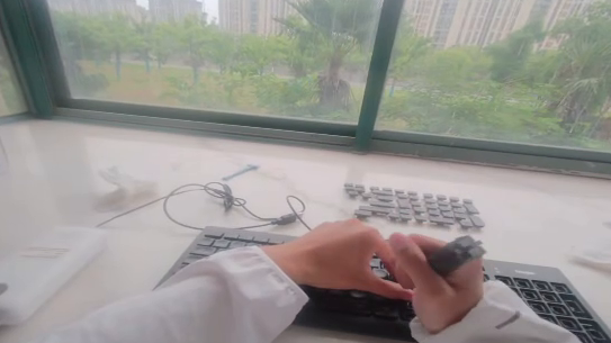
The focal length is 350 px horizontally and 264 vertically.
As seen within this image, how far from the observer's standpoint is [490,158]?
34.50 inches

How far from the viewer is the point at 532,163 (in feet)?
2.78

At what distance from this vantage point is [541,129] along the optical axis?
5.48 meters

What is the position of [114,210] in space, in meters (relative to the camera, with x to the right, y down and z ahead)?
(-0.272, 0.073, 0.491)

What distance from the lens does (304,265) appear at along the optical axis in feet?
0.97

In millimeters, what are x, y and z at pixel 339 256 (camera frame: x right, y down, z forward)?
(30, 100, 303)

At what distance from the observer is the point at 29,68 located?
98.4 centimetres

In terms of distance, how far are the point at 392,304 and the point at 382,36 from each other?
0.68m

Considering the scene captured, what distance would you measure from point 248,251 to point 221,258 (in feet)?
0.08

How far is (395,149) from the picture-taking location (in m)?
0.88

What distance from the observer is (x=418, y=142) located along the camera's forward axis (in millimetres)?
878

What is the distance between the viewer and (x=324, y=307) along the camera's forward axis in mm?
315

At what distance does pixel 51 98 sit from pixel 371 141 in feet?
3.14

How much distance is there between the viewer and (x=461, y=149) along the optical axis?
0.88 m

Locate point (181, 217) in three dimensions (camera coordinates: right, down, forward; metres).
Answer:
(-0.182, 0.089, 0.507)
